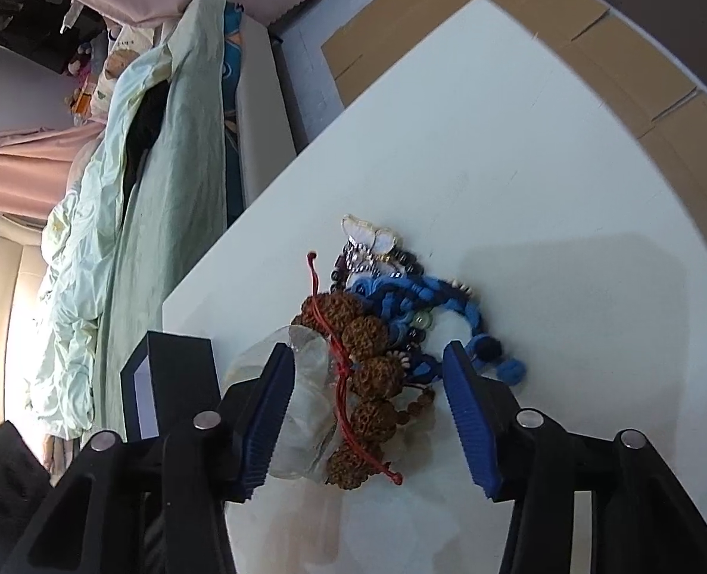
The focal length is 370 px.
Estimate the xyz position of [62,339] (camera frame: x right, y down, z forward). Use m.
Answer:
(-0.894, 0.182, 0.854)

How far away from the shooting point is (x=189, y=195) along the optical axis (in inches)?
21.09

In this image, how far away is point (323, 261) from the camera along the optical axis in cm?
21.9

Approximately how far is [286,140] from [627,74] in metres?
0.795

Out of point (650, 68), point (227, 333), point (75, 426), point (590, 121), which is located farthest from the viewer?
point (75, 426)

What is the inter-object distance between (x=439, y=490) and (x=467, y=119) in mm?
178

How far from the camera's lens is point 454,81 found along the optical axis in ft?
0.554

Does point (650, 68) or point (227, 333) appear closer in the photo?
point (227, 333)

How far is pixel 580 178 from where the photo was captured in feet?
0.397

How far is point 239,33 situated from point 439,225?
1258 millimetres

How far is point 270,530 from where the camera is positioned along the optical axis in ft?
0.717

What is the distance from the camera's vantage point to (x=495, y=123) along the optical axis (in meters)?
0.150

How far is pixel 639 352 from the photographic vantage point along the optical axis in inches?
3.87

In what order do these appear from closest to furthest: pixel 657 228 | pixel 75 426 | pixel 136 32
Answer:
pixel 657 228
pixel 75 426
pixel 136 32

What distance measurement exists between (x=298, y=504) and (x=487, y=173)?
0.722 ft

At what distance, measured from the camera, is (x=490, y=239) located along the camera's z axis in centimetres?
14.8

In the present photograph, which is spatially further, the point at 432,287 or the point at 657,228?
the point at 432,287

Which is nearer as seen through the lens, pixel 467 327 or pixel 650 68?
pixel 467 327

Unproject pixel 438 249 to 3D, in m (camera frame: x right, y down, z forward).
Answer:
(0.039, -0.017, 0.166)

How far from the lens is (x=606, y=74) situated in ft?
1.517

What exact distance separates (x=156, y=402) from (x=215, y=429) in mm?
201

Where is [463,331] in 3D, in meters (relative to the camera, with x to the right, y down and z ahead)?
(0.047, 0.020, 0.151)

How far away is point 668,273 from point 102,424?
0.872 m
